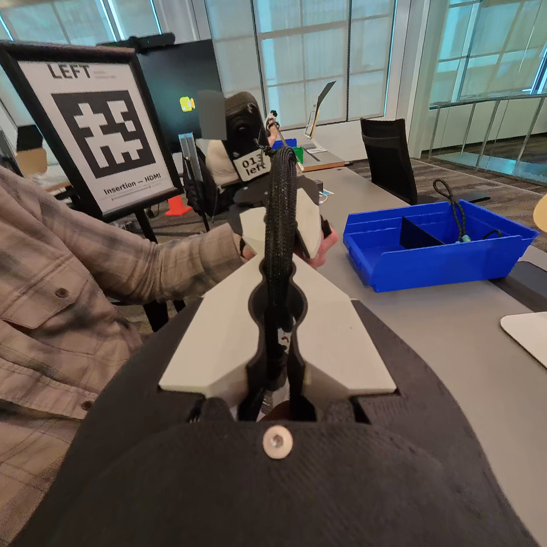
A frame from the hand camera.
sensor-to-easel near column 97, row 127 distance ... 0.5m
the black chair near column 388, row 158 depth value ... 1.2m
the point at column 372, row 306 depth (from camera) ... 0.5m
